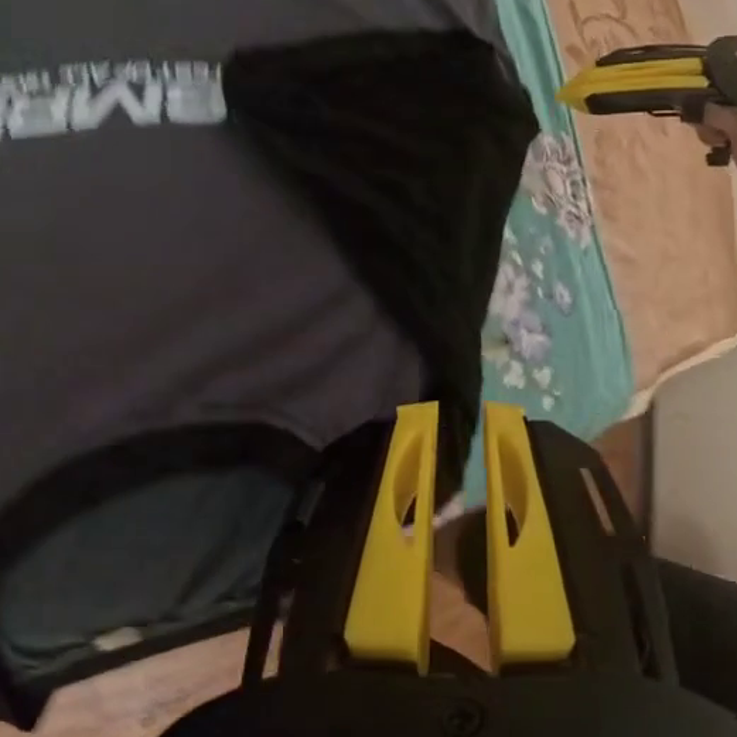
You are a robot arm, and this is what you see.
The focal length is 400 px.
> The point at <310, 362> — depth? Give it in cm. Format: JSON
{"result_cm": 27.3}
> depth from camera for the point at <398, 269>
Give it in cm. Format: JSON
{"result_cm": 29.8}
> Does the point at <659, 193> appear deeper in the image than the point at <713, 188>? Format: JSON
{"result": false}
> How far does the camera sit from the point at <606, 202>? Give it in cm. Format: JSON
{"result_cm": 51.8}
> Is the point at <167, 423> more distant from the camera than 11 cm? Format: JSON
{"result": true}
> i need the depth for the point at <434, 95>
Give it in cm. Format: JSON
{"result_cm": 33.0}
